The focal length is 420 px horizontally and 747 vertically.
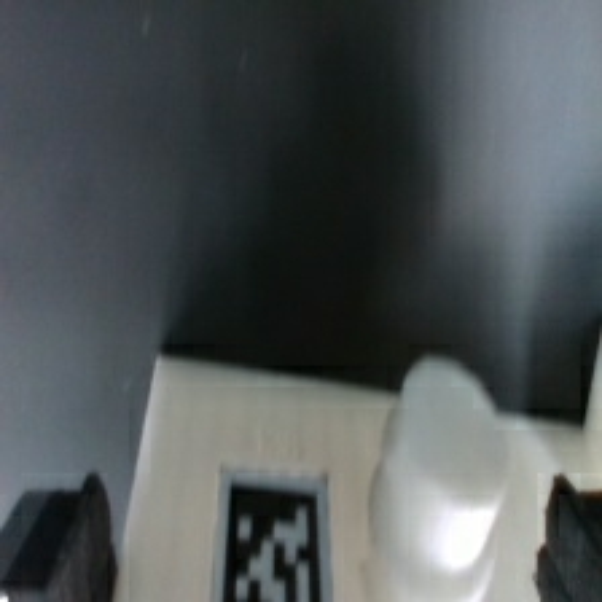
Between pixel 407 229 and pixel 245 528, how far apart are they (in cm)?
5.3

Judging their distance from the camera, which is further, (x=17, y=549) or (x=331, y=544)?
(x=331, y=544)

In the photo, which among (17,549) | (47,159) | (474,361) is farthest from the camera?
(474,361)

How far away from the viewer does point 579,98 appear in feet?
0.298

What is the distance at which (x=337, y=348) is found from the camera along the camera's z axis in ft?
0.366

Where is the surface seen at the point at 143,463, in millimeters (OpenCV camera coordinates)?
(-38, 22, 99)

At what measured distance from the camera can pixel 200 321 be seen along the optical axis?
0.106 m

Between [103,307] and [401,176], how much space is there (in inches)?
2.88

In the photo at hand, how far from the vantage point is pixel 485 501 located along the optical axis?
0.257ft

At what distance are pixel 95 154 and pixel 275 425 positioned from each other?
54 mm

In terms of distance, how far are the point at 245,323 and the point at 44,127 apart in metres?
0.049

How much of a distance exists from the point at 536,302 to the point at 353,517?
5.7cm

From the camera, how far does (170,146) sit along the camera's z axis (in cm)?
9.0

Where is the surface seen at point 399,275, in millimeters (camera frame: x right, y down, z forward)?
(23, -3, 105)

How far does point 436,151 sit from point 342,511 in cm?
5.1

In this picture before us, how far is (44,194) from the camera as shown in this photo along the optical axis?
3.64 inches

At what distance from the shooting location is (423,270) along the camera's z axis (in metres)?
0.104

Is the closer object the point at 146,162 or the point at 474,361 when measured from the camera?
the point at 146,162

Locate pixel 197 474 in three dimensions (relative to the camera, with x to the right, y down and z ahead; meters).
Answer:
(-0.025, 0.023, 0.100)

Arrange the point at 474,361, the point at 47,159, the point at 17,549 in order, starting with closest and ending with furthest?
the point at 17,549 → the point at 47,159 → the point at 474,361

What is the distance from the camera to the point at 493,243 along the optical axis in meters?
0.103

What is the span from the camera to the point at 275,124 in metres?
0.089
